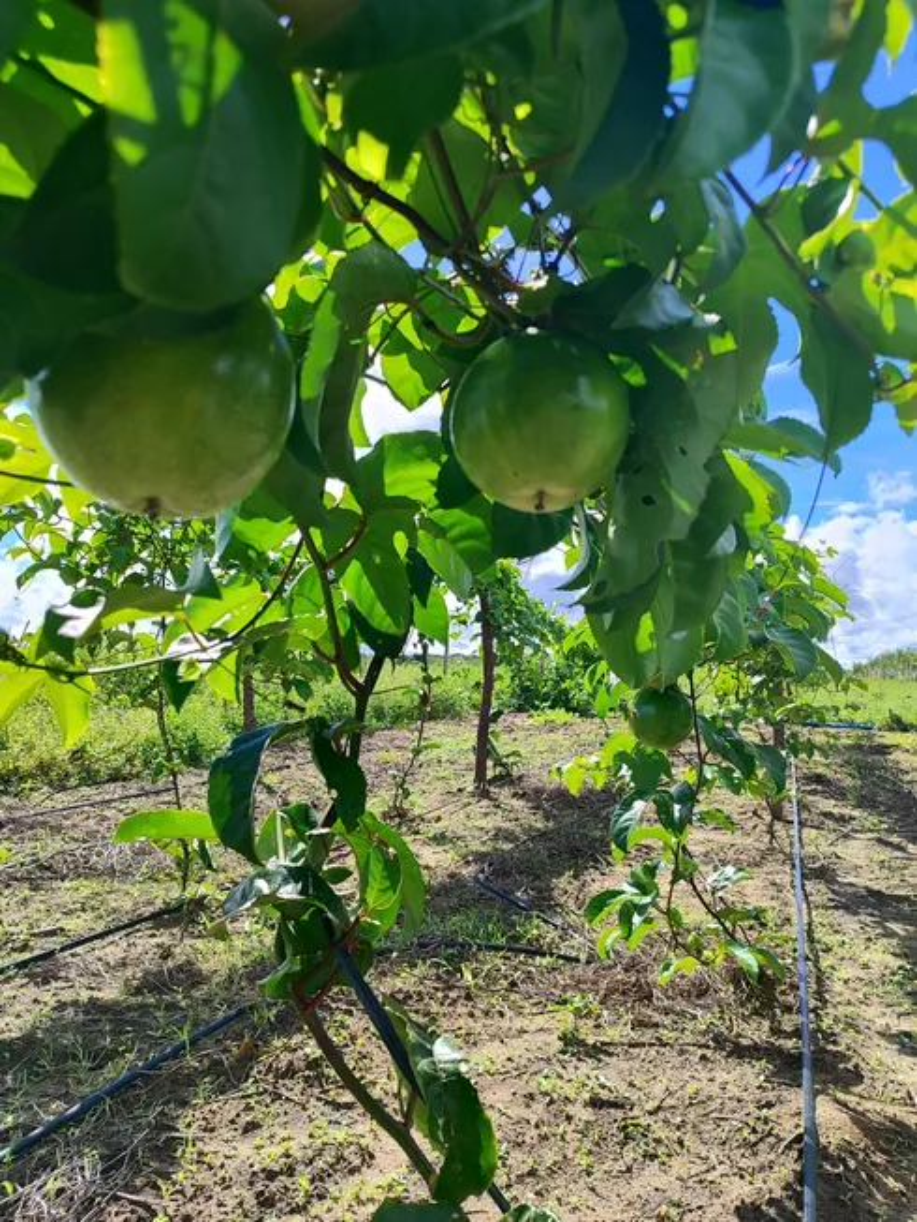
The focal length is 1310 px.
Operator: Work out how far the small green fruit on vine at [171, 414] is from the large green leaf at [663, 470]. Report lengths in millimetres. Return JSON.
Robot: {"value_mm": 193}
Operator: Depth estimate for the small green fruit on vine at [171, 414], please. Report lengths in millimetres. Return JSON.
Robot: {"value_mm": 440}
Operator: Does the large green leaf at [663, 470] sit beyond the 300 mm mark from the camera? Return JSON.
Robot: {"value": true}
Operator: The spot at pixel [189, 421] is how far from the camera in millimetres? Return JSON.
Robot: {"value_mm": 441}
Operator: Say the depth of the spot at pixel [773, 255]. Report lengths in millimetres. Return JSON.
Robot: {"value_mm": 484}
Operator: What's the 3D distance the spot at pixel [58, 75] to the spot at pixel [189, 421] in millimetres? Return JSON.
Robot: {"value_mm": 120}
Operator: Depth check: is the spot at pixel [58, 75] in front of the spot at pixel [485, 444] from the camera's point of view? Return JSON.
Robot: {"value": true}
